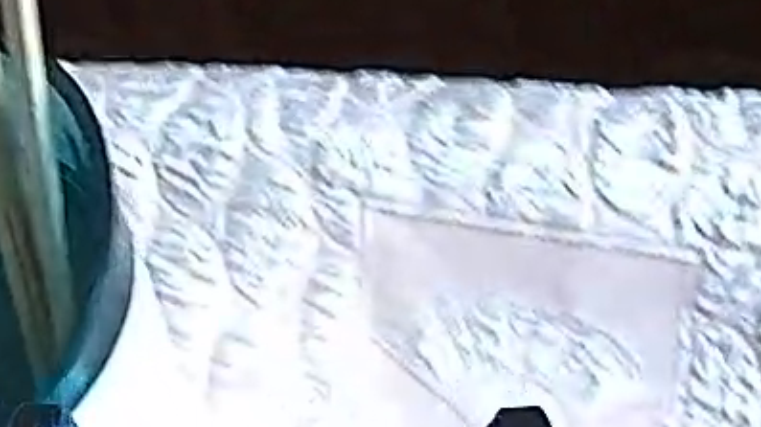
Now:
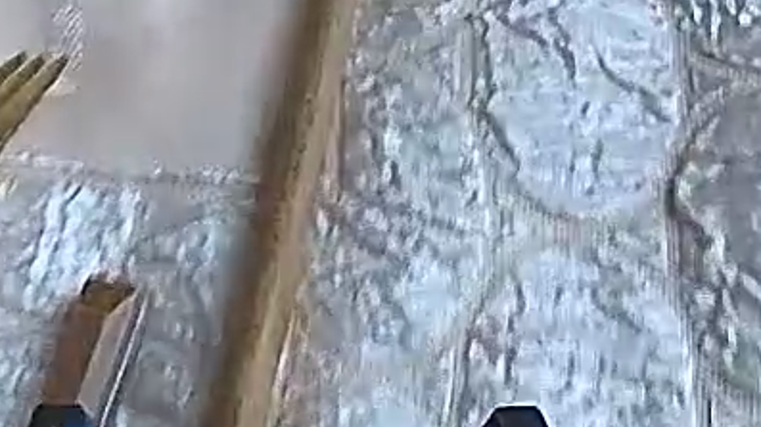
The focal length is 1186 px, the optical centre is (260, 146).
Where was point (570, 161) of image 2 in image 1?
out of view
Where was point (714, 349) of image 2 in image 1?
out of view
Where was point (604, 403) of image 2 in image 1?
out of view
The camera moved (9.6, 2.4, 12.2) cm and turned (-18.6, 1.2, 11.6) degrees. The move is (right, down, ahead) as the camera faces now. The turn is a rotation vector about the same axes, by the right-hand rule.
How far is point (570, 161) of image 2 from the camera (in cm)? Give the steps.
Match in image 1: out of view, so can't triangulate
Depth by eye ≈ 16.0 cm
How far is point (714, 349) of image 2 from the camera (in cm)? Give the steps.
Match in image 1: out of view, so can't triangulate
Depth by eye ≈ 14.2 cm
